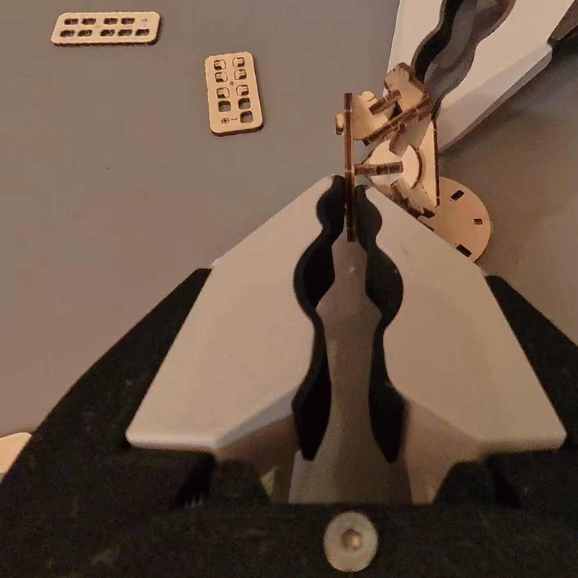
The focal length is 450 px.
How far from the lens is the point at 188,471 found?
67 millimetres

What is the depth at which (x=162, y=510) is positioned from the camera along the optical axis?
2.50 inches

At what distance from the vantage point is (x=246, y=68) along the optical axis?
23.0 centimetres

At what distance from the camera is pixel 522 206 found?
0.619ft

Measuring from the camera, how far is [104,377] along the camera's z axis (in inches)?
3.19

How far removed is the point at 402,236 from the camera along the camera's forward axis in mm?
103

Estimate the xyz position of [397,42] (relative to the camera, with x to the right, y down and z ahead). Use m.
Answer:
(0.046, -0.103, 0.171)

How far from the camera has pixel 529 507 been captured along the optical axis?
2.24 inches

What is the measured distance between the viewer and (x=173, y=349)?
0.276 feet

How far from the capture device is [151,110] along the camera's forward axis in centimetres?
22.8

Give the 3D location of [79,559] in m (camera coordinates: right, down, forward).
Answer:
(-0.023, 0.030, 0.061)

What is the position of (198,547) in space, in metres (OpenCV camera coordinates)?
(-0.009, 0.027, 0.056)
